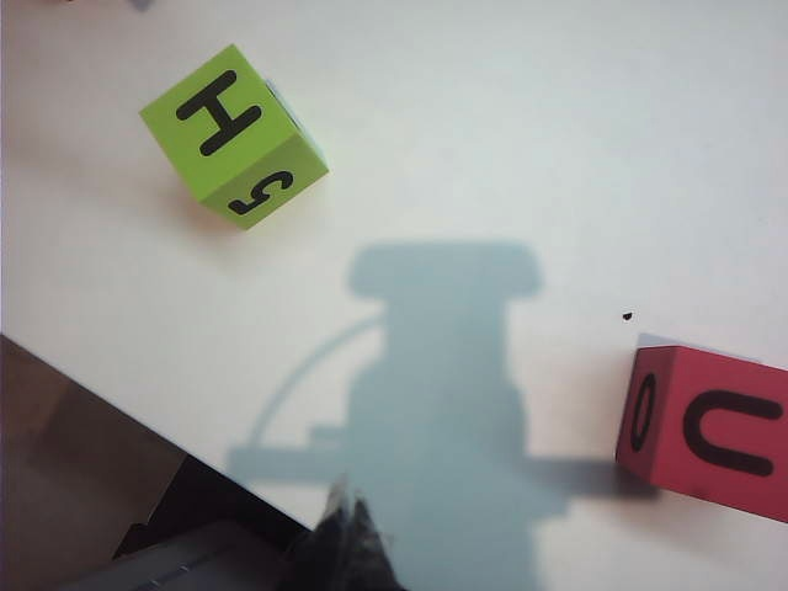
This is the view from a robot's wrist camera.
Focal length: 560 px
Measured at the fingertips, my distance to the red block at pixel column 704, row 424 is 0.152 metres.
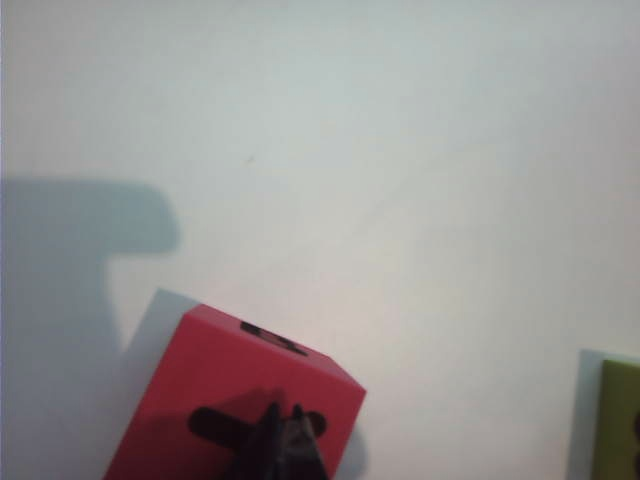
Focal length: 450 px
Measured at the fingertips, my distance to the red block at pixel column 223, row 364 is 0.025 metres.
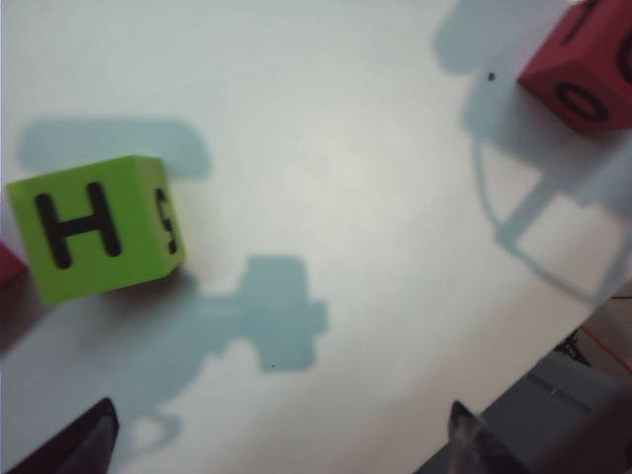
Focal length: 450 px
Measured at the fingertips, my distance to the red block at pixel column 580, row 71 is 0.200 metres.
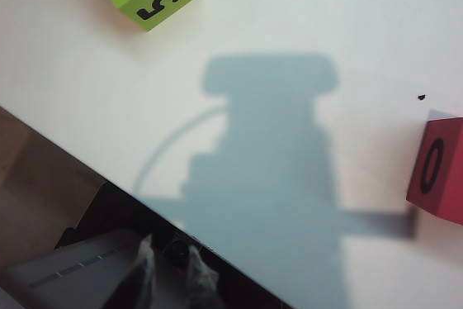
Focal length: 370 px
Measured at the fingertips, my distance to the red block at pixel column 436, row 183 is 0.159 metres.
